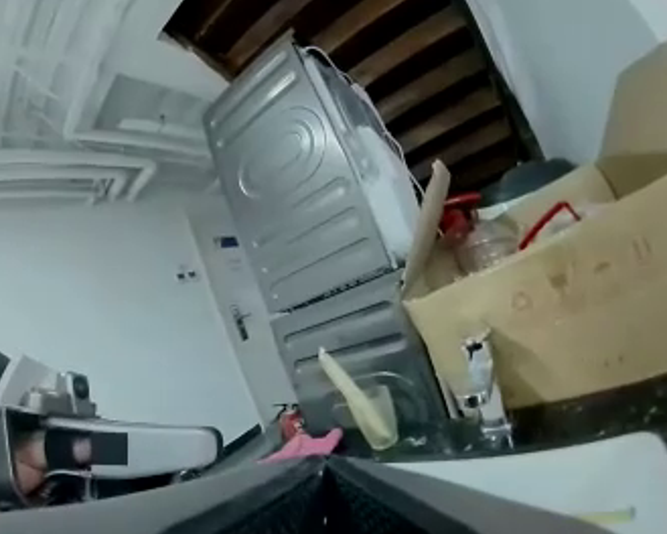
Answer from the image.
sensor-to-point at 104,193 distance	1.98 metres
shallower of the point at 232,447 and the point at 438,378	The point at 438,378
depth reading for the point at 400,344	0.79 metres
